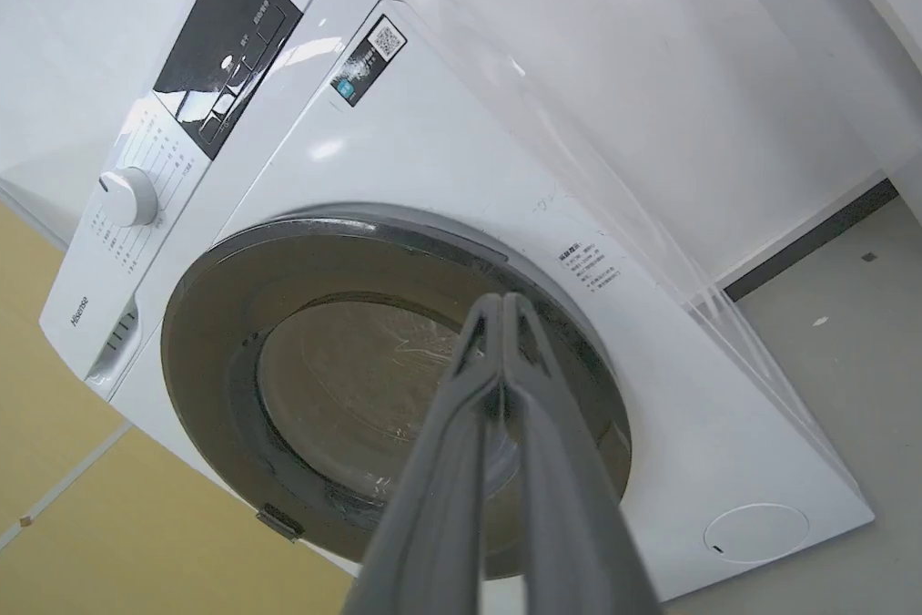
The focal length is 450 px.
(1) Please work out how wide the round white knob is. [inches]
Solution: 2.2 in
